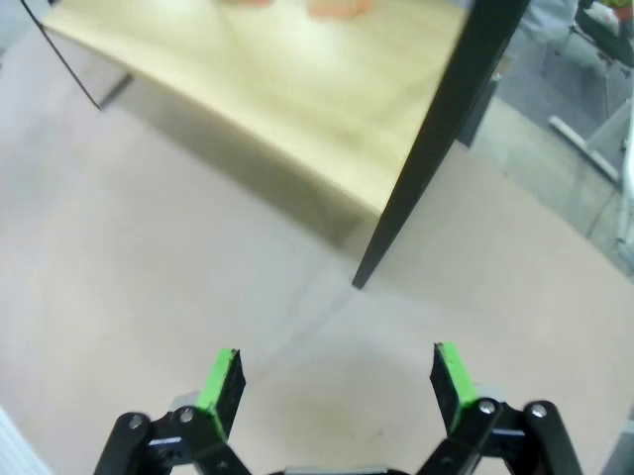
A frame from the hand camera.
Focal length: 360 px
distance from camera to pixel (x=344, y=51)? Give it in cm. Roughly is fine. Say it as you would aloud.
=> twenty-one centimetres
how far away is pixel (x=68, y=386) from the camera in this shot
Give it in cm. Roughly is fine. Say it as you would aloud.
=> thirty centimetres
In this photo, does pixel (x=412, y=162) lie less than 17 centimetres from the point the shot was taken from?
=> yes
